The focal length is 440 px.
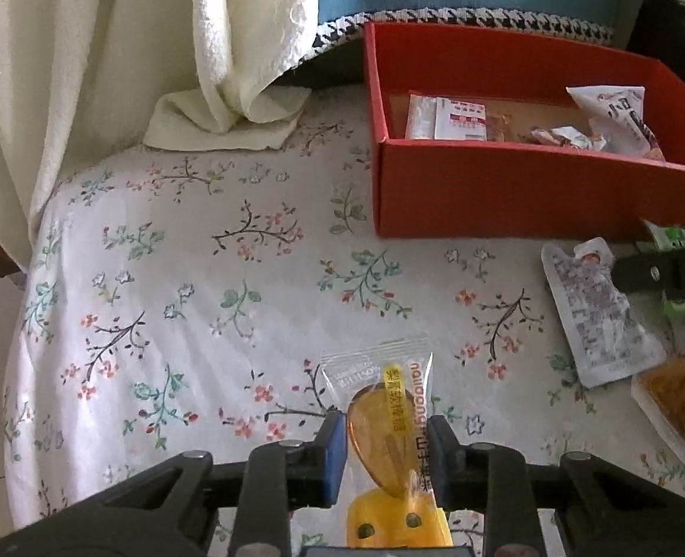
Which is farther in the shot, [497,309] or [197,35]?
[197,35]

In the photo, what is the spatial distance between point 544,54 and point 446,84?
9.4cm

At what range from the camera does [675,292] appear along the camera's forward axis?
0.596 ft

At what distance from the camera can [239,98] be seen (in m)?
0.295

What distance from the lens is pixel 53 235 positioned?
0.277m

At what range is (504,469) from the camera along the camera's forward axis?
8.3cm

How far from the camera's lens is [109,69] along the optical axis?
0.922ft

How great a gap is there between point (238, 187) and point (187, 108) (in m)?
0.103

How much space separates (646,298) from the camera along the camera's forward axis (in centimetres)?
23.1

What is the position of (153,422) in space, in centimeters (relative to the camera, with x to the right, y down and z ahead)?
(-9.6, 6.9, 19.8)

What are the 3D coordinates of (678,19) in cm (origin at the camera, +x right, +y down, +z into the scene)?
(32.8, -28.0, 29.4)

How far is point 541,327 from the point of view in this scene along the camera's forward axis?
0.223 m

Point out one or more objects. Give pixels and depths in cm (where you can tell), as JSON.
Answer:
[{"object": "white towel", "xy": [146, 29], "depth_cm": 26.7}, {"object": "red box", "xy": [531, 200], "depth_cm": 23.2}, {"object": "clear-wrapped amber lollipop packet", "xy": [386, 408]}]

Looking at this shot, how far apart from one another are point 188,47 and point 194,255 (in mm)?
173

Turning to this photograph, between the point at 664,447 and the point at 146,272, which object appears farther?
the point at 146,272

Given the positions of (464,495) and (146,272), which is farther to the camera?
(146,272)

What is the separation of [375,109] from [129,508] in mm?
216

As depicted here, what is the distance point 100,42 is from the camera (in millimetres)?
261
